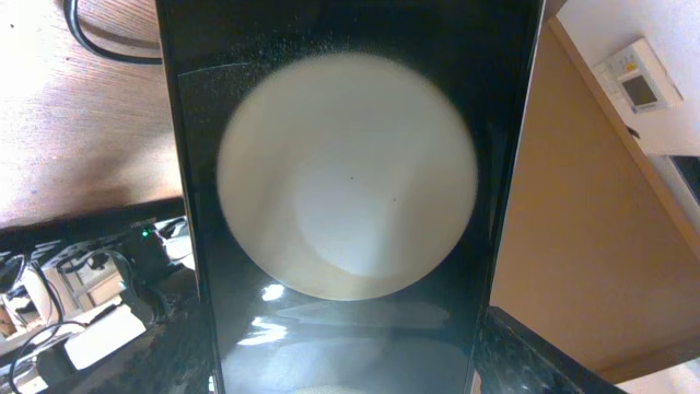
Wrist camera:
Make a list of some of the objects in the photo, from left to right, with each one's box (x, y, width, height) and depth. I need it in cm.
- brown wooden panel: [0, 0, 180, 227], 25.3 cm
- black cable: [63, 0, 99, 65], 16.8 cm
- brown wooden panel: [491, 26, 209, 346], 80.9 cm
- white wall thermostat: [593, 38, 89, 75], 60.9 cm

